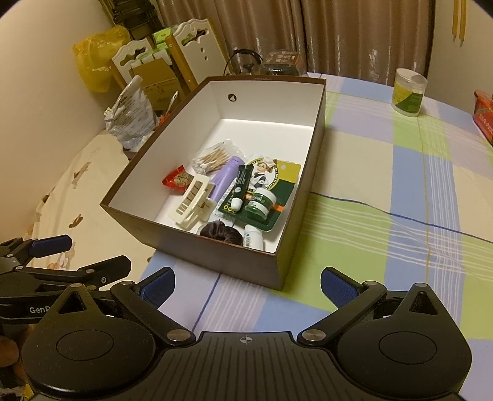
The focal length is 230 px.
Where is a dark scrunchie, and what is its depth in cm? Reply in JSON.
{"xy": [220, 232], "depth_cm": 31.3}
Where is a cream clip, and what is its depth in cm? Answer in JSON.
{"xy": [193, 200], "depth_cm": 35.4}
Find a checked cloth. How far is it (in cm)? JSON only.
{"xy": [400, 184], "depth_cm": 33.7}
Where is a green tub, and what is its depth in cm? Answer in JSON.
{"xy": [408, 92], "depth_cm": 38.1}
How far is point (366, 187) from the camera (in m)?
0.350
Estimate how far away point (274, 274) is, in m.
0.230
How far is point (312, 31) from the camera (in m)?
1.075
